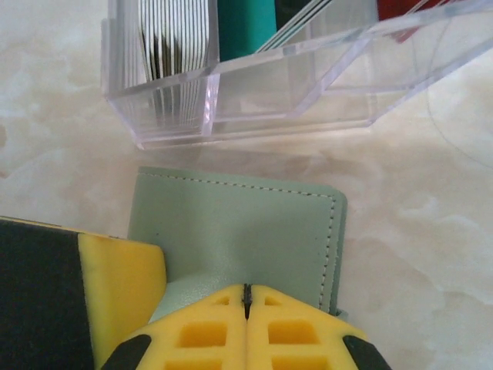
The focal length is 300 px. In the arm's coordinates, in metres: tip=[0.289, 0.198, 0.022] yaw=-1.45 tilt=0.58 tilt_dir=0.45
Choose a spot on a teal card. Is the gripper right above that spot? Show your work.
Teal card: at (246, 23)
Going straight down, the gripper lands at: (259, 288)
Offset right in the image ≈ 0.004 m
Offset up in the image ≈ 0.076 m
Image right, in the arm's axes = (cos(yaw), sin(yaw)) = (cos(-1.45), sin(-1.45)) = (0.121, -0.993)
Image up, in the arm's axes = (-sin(yaw), cos(yaw)) = (0.993, 0.121)
Move = offset right × image right + offset up × image up = 0.004 × (0.121, -0.993) + 0.076 × (0.993, 0.121) = (0.076, 0.005) m
New position = tip + move = (0.289, 0.198) + (0.076, 0.005) = (0.365, 0.203) m
Length of the move = √(0.076² + 0.005²) = 0.076 m
Lined up (within 0.02 m)? 0.076 ≥ 0.02, so no
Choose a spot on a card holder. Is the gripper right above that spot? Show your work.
Card holder: at (239, 223)
Going straight down, the gripper lands at: (259, 288)
Offset right in the image ≈ -0.003 m
Offset up in the image ≈ 0.024 m
Image right, in the arm's axes = (cos(yaw), sin(yaw)) = (cos(-1.45), sin(-1.45)) = (0.121, -0.993)
Image up, in the arm's axes = (-sin(yaw), cos(yaw)) = (0.993, 0.121)
Move = offset right × image right + offset up × image up = -0.003 × (0.121, -0.993) + 0.024 × (0.993, 0.121) = (0.023, 0.006) m
New position = tip + move = (0.289, 0.198) + (0.023, 0.006) = (0.312, 0.204) m
Length of the move = √(0.023² + 0.006²) = 0.024 m
Lined up (within 0.02 m)? 0.024 ≥ 0.02, so no
